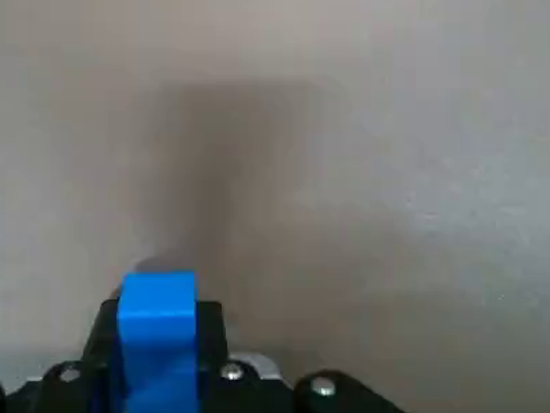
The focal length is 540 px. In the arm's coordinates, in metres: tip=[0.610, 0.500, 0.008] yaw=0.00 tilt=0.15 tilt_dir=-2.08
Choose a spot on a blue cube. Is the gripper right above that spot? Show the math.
Blue cube: pixel (160, 347)
Going straight down, the gripper lands at: (166, 323)
Error right in the image: about 0.003 m
Error up in the image: about 0.011 m (as if seen from straight overhead; perspective puts the point's pixel below the landing spot)
Image right, in the arm's axes = (cos(yaw), sin(yaw)) = (cos(0.00), sin(0.00)) = (1.000, 0.000)
Image up, in the arm's axes = (-sin(yaw), cos(yaw)) = (0.000, 1.000)
Move = error right * image right + error up * image up = 0.003 * (1.000, 0.000) + 0.011 * (0.000, 1.000) = (0.003, 0.011) m
Goal = tip + move = (0.610, 0.500) + (0.003, 0.011) = (0.613, 0.511) m
Length of the move = sqrt(0.003^2 + 0.011^2) = 0.011 m
Lined up (within 0.02 m)? 0.011 < 0.02, so yes
